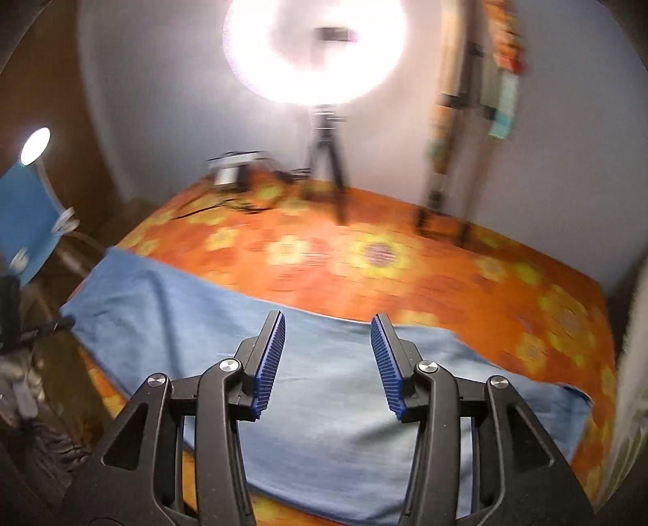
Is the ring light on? Yes, the ring light is glowing brightly.
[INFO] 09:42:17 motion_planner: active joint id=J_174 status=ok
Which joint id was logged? The logged joint id is J_174.
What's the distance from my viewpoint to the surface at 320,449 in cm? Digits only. 21.8
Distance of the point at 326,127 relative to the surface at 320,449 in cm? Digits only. 48.0
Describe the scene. A black two-fingered gripper reaches toward a table with an orange floral cloth, where a piece of blue denim clothing is laid out. A bright ring light stands at the back of the table near a pale wall. A small lit lamp and a blue object are off to the left.
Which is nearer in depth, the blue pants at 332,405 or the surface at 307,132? blue pants at 332,405
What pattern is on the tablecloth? Yellow flowers on orange
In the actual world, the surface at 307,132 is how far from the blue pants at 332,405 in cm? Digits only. 54.9
